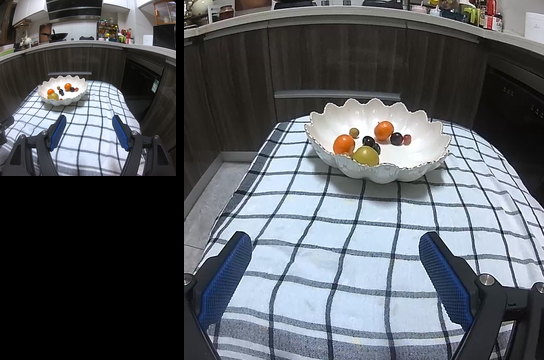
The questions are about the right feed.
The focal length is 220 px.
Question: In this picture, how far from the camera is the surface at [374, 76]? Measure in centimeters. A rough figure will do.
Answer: 90 cm

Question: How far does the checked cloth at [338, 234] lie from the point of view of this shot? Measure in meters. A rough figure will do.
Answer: 0.30 m

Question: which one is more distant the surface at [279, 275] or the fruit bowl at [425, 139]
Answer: the fruit bowl at [425, 139]

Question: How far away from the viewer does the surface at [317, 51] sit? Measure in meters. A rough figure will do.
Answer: 0.82 m

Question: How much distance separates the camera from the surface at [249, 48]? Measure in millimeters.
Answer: 768 mm

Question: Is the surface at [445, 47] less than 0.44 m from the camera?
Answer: nope

